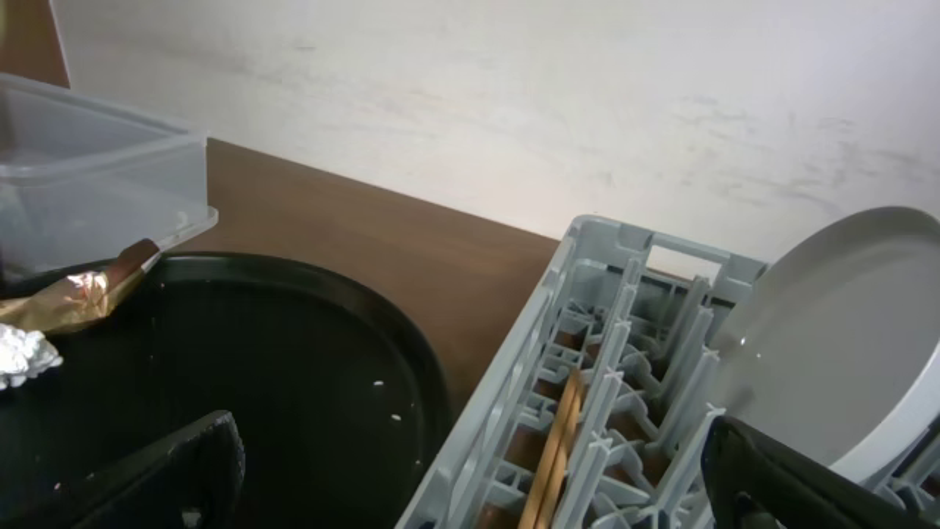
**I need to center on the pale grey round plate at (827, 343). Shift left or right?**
right

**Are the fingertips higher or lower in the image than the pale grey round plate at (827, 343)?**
lower

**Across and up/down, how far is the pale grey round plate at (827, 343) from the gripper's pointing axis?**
20.6 cm right, 8.3 cm down

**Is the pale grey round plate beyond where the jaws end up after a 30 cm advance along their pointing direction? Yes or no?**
no

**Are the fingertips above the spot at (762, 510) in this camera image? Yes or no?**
yes

